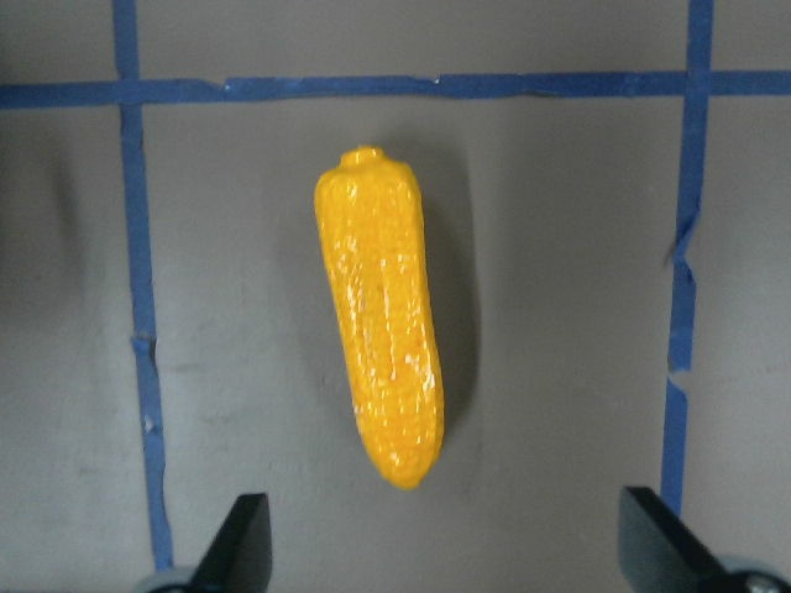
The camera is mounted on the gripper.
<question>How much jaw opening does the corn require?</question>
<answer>3.6 centimeters</answer>
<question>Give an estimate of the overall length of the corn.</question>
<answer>13.5 centimeters</answer>
